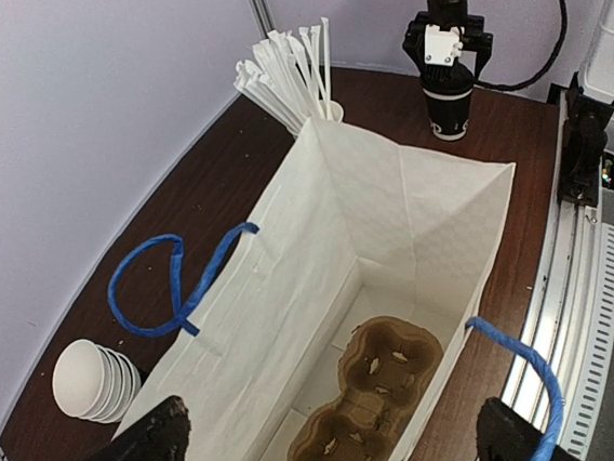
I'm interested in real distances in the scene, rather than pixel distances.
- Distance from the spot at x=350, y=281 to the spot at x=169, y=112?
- 55.8 cm
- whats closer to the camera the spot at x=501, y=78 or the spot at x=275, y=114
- the spot at x=275, y=114
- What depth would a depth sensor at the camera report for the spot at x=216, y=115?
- 82.2 cm
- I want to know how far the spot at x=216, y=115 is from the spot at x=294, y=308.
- 63.4 cm
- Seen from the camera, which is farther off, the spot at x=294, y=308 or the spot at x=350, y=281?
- the spot at x=350, y=281
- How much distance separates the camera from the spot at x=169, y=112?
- 72.4 cm
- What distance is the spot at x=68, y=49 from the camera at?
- 49.0 cm
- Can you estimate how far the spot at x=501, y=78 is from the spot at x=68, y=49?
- 85.3 cm
